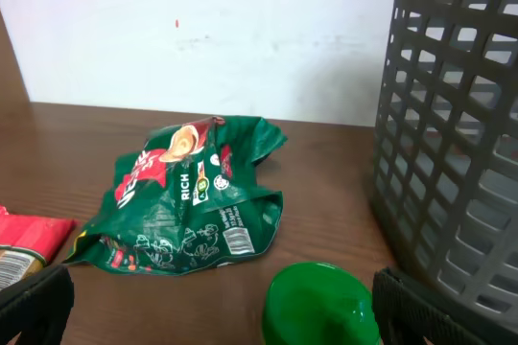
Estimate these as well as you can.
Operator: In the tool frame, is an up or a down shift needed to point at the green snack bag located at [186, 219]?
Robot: The gripper should go down.
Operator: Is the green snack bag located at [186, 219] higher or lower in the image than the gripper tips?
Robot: In the image, the green snack bag located at [186, 219] appears higher than the gripper tips.
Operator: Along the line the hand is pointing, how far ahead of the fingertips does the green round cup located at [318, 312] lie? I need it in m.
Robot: I'd say 0.055 m.
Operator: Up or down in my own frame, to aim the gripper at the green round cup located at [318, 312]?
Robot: Move the gripper down.
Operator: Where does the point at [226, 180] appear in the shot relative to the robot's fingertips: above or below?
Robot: In the shot, the point at [226, 180] is above the robot's fingertips.
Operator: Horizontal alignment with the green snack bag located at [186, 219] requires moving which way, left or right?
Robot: From what I can see, left.
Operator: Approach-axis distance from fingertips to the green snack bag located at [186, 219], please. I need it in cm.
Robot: Around 15.6 cm to go.
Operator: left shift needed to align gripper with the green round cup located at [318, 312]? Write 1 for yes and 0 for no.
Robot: 0
